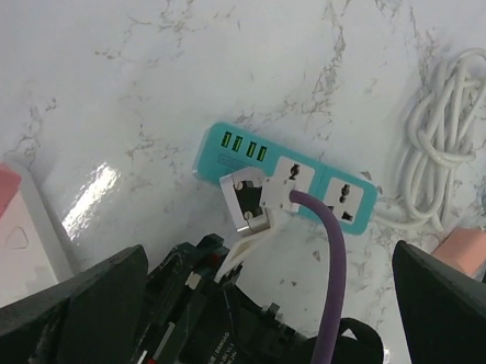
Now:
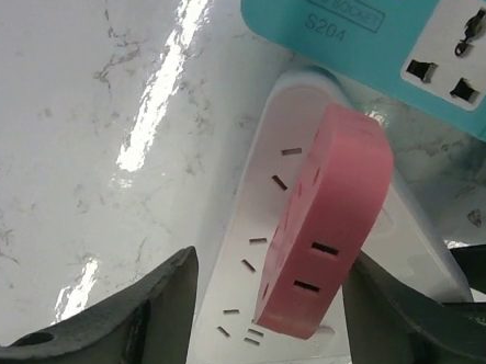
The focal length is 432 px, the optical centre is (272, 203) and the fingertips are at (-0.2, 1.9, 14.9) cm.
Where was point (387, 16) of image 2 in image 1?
[257, 167]
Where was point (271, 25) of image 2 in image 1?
[209, 174]
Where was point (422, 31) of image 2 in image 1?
[273, 172]
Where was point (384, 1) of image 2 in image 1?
[255, 163]
